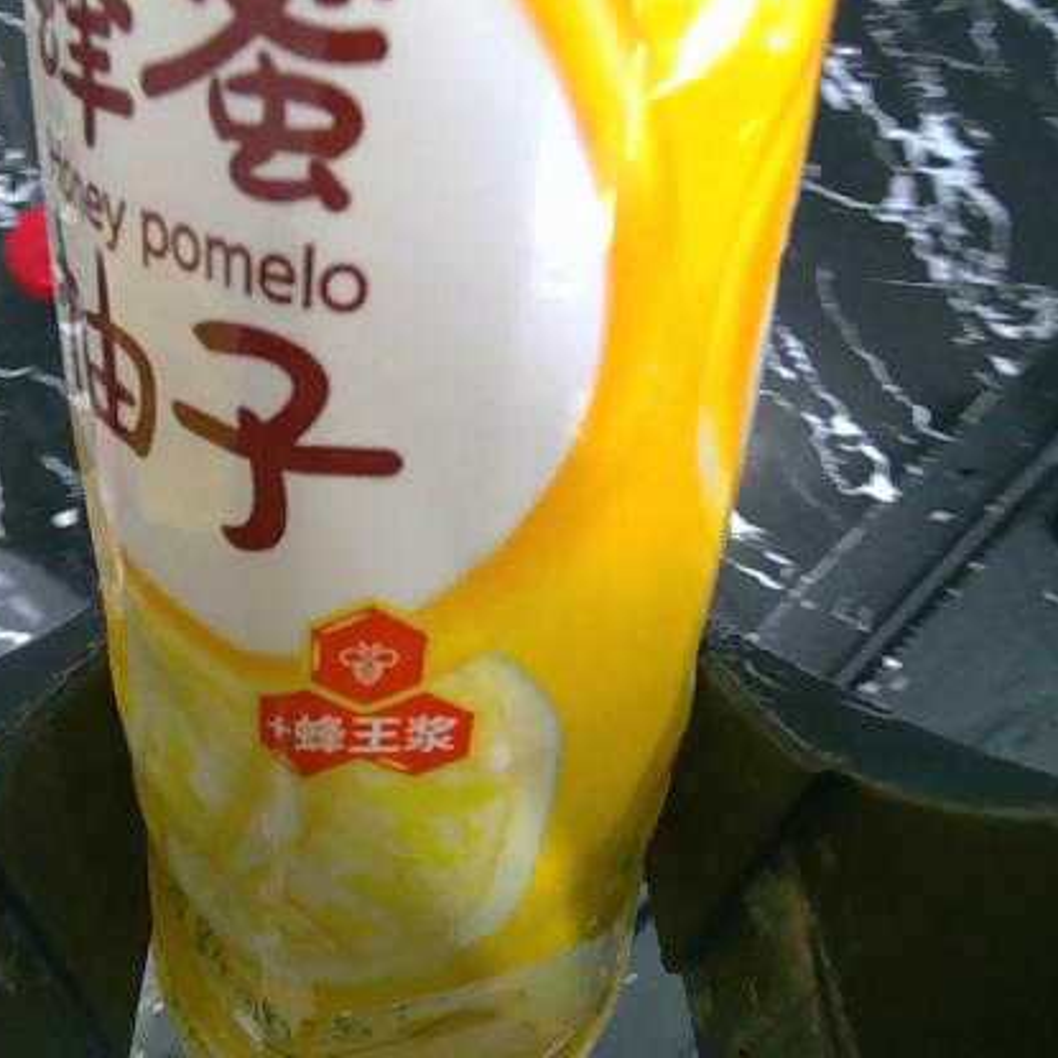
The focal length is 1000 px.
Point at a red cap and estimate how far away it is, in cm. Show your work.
Location: (24, 261)
Endpoints: (23, 216), (33, 297)
Apparent size = √((33 − 23)² + (297 − 216)²) = 82 px
Real size ≈ 2.9 cm
Distance from the camera = focal length × real size ÷ apparent size = 1000 × 2.9 ÷ 82 = 35.4 cm
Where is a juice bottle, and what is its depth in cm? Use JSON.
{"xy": [427, 121], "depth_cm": 5.8}
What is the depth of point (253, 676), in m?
0.078
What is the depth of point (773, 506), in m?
0.391
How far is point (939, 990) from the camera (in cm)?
6.0
